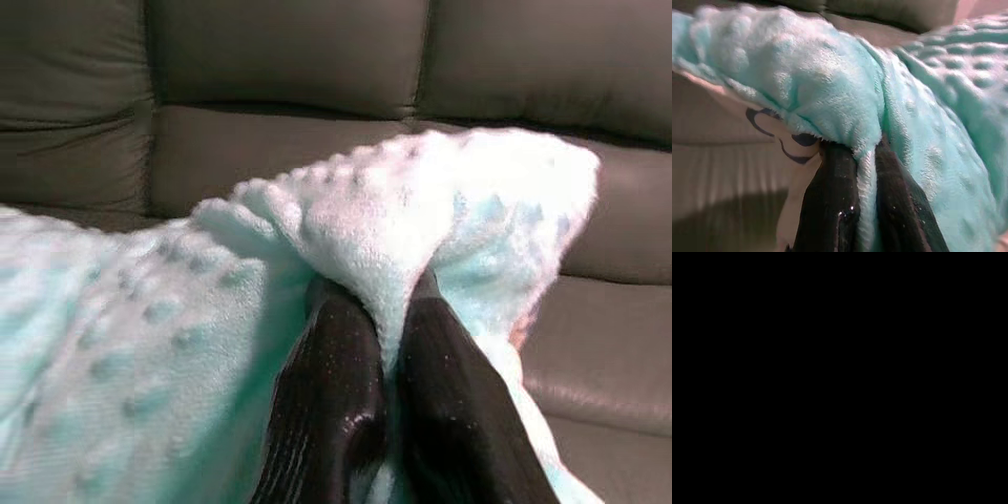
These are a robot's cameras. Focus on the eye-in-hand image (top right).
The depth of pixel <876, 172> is 2.7 in.
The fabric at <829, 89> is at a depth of 3.1 in.
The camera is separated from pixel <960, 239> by 3.8 in.
